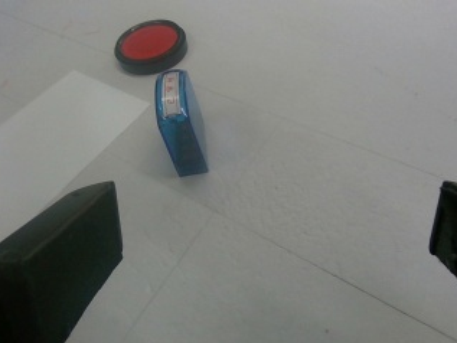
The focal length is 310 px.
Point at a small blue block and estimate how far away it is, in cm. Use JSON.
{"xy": [180, 121], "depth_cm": 17.9}
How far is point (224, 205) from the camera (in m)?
0.207
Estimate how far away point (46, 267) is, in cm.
6.1
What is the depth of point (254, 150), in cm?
23.0
